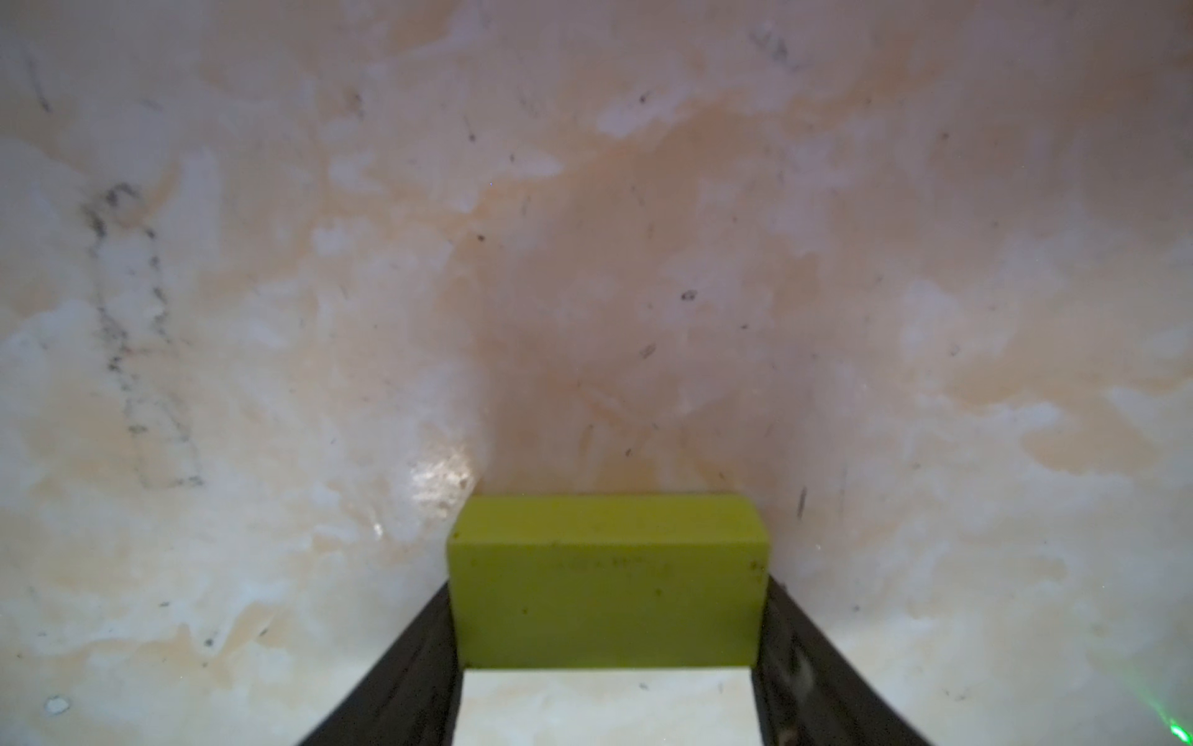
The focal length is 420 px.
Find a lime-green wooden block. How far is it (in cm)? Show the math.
Location: (590, 581)
Opposite edges: (449, 582), (767, 580)
Apparent span = √((767 - 449)² + (582 - 580)²) = 318 px
Physical span ≈ 6.0 cm
Depth = focal length · physical span / apparent span = 420 · 6.0 / 318 = 7.9 cm
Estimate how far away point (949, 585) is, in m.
0.097
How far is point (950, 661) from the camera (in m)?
0.103
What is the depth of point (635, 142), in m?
0.071
